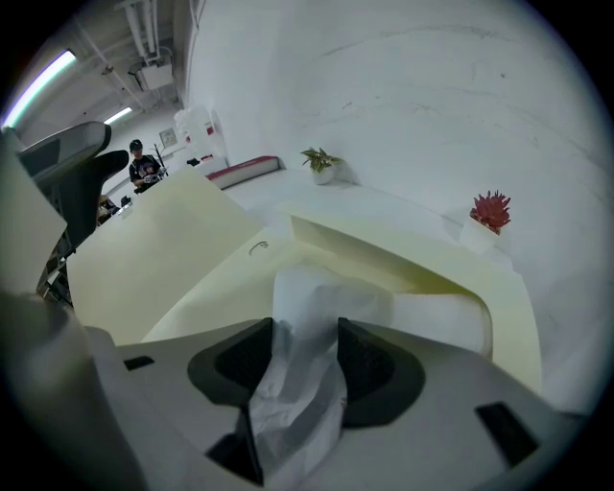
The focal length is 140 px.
Of pixel (234, 147) and the cream envelope seen at (174, 258), the one farther from the camera is pixel (234, 147).
When pixel (176, 301) and pixel (269, 144) are compared by camera distance, the farther is pixel (269, 144).
The direct distance between the cream envelope seen at (174, 258) and pixel (192, 260) works out to 1.1 inches.
The estimated depth of pixel (271, 147) from the camera is 19.5 inches.
Looking at pixel (201, 341) and pixel (192, 260), what sits nearer the lens is pixel (201, 341).
Seen from the camera, pixel (188, 176) lies at a depth of 8.5 inches.
The distance from pixel (271, 147) to pixel (176, 301) is 23.2 inches.
